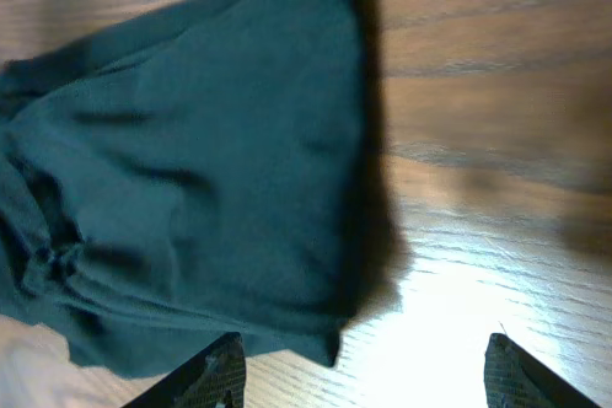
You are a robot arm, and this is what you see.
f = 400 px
Q1. how much further forward from the gripper tips to the black fabric near 168,137
Measure in mm. Answer in a sentence.
A1. Looking down the gripper's axis, the fingertips are behind the black fabric near 168,137 by 120 mm.

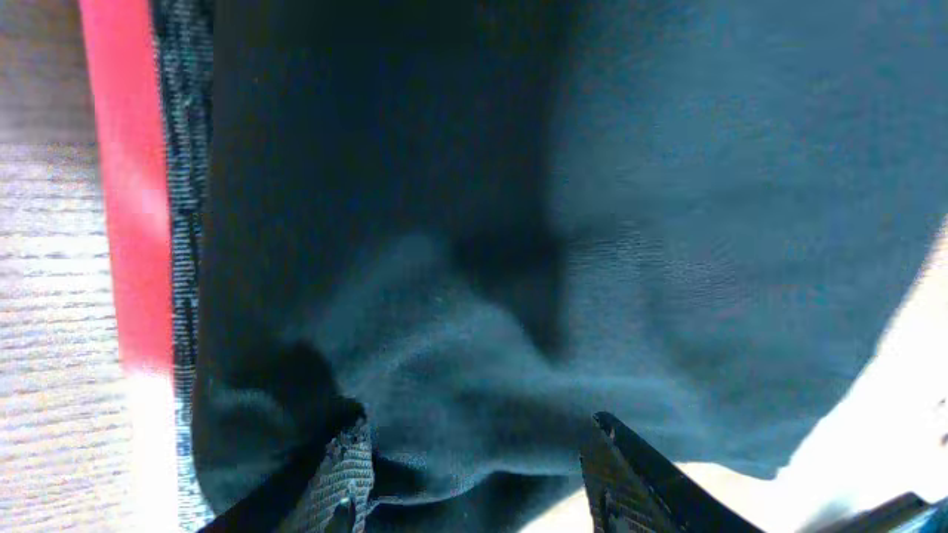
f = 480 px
Q2. how much further forward from the gripper tips to the red strip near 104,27
Measure in mm. Answer in a sentence.
A2. Looking down the gripper's axis, the fingertips are behind the red strip by 19 mm.

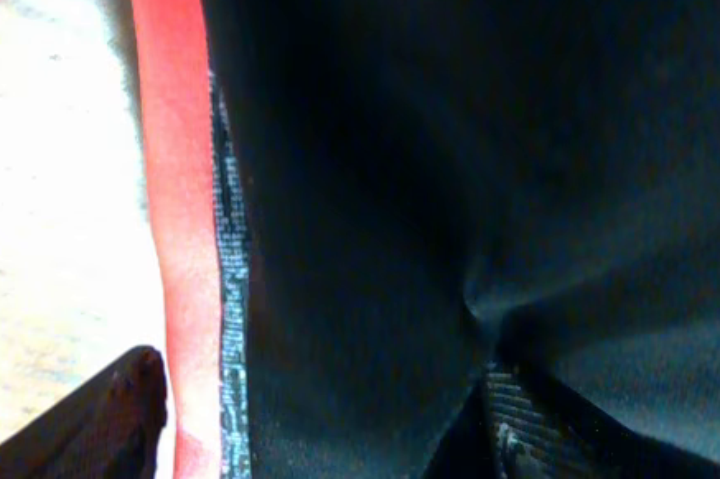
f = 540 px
Q3. how much further forward from the gripper tips to the black fabric near 528,66
Measure in mm. Answer in a sentence.
A3. Looking down the gripper's axis, the fingertips are behind the black fabric near 528,66 by 13 mm.

